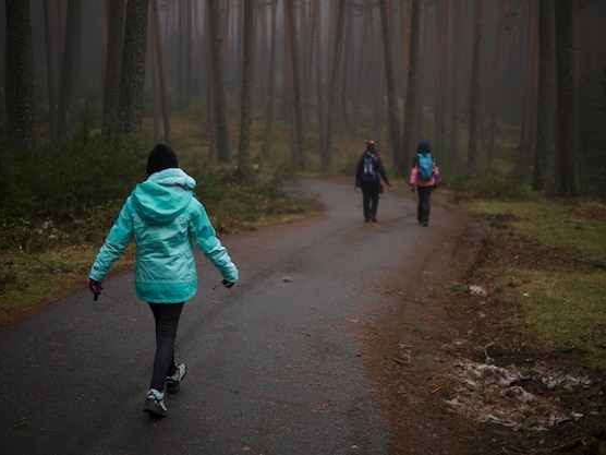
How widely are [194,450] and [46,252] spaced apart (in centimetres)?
666

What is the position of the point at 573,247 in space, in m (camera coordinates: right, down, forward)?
(6.01, 0.44, 13.20)

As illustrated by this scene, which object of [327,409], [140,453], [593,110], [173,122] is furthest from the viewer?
[173,122]

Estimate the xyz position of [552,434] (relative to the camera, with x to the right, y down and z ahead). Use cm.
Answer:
(213, 177, 509)

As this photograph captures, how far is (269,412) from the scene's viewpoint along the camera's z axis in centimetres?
497

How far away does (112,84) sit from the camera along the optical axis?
18.8 metres

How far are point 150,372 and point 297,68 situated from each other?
1003 inches

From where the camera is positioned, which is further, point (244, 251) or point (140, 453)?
point (244, 251)

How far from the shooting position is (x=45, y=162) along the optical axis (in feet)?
40.3

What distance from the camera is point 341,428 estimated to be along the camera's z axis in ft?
15.8

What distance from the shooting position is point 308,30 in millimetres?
46469

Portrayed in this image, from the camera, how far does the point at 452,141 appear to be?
34.2 m

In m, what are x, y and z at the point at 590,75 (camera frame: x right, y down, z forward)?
(20.82, -10.98, 43.12)

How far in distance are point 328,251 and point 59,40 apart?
32548 millimetres

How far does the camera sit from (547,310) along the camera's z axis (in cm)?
835

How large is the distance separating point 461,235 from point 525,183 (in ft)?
40.2

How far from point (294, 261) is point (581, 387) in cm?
606

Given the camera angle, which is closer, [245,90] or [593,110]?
[245,90]

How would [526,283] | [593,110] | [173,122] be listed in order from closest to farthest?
[526,283], [593,110], [173,122]

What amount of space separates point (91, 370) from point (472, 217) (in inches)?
593

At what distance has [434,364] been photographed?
6.55m

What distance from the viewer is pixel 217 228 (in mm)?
13891

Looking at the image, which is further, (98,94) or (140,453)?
(98,94)
